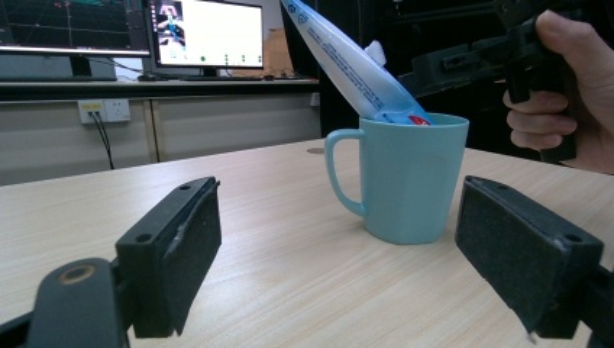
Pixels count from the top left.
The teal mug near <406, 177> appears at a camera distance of 24.4 centimetres.
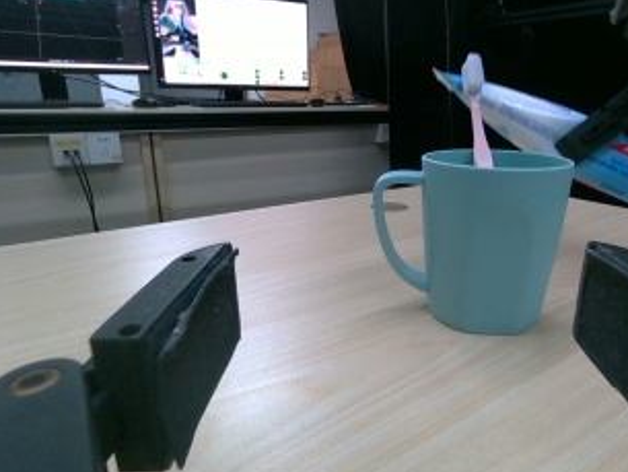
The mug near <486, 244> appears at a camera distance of 23.4 centimetres.
